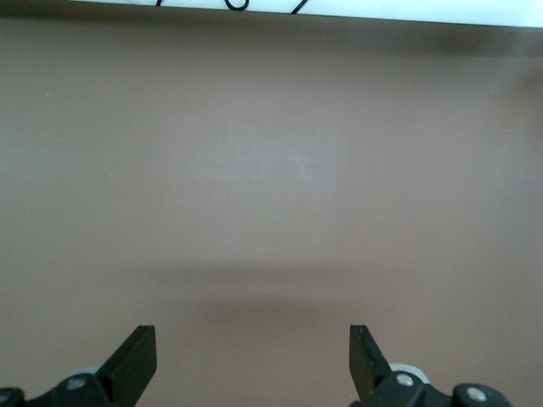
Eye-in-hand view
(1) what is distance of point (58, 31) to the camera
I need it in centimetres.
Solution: Estimated at 54.3cm.
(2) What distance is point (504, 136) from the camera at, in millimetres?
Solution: Approximately 569mm.
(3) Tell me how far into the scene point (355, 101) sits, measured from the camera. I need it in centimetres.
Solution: Its depth is about 56.0cm.
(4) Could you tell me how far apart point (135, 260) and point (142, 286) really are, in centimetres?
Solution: The distance is about 4.5cm.
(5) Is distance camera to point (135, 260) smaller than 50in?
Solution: yep
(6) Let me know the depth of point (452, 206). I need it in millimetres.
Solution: That's 566mm.
